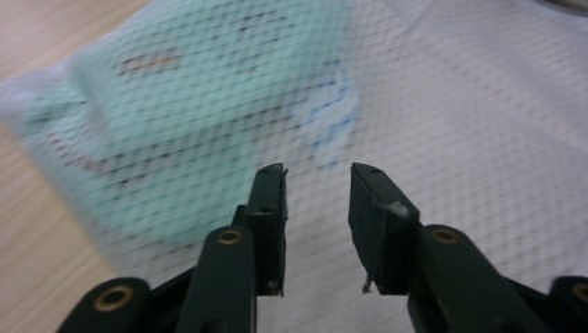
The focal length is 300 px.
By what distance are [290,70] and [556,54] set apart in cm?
17.8

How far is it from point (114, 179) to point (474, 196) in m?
0.189

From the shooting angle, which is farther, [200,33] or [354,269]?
[200,33]

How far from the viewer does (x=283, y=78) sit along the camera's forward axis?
18.5 centimetres

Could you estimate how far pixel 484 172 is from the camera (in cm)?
15.9

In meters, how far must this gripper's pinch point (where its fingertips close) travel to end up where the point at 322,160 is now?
0.056

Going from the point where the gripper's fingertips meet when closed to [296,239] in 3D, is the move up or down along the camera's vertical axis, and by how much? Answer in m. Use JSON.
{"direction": "down", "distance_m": 0.028}

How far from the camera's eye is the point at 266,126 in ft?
0.575

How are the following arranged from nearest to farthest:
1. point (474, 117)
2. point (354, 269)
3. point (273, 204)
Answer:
point (273, 204)
point (354, 269)
point (474, 117)

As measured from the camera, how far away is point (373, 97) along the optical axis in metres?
0.182

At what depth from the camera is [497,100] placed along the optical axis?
0.595ft

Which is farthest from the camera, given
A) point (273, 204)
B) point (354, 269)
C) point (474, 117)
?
point (474, 117)

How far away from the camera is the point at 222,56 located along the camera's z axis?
0.191m

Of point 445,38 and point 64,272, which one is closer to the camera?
point 64,272

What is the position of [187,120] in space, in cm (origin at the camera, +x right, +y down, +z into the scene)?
(-6.1, -2.7, 17.2)

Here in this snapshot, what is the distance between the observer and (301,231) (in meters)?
0.149

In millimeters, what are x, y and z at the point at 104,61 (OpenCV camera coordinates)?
(-123, -68, 193)

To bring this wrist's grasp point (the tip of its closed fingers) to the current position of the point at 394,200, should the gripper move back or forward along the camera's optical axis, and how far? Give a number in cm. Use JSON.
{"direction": "back", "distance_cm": 3.7}

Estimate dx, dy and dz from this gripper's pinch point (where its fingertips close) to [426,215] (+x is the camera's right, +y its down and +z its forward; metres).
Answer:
(0.056, 0.017, 0.035)

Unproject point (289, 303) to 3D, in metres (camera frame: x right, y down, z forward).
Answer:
(-0.002, 0.061, 0.135)

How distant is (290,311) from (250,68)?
0.455 ft

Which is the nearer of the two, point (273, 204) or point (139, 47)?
point (273, 204)

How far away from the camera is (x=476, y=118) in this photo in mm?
175

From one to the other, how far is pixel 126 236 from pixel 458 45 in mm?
234

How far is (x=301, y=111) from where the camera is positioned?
0.180 meters

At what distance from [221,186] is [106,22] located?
0.548ft

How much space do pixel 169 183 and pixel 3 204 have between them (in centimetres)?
8.5
